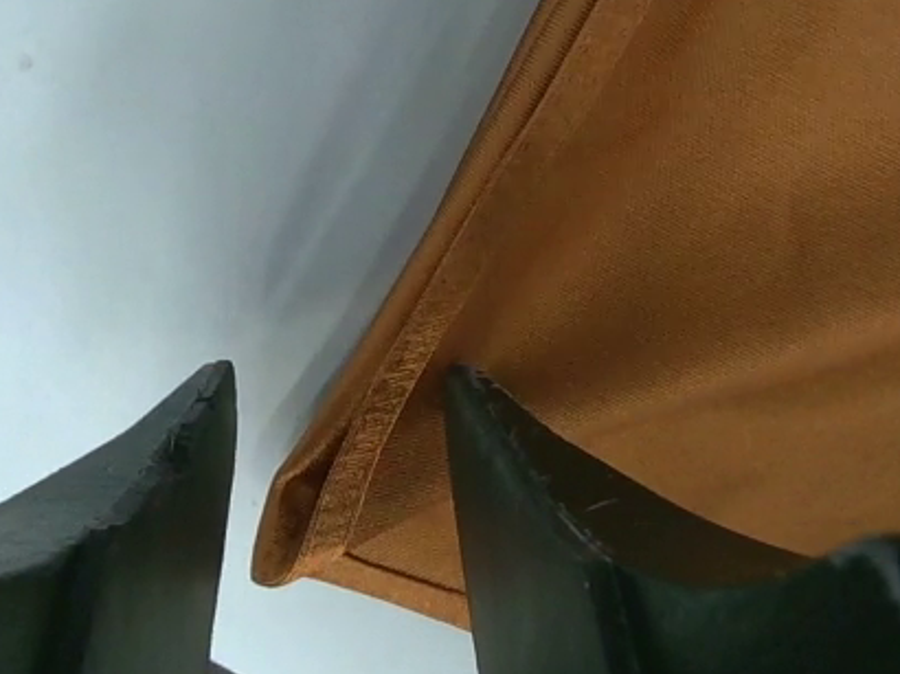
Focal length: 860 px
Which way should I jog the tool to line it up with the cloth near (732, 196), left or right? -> right
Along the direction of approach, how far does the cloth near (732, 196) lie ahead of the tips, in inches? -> 0.8
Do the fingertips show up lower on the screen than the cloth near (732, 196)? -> yes
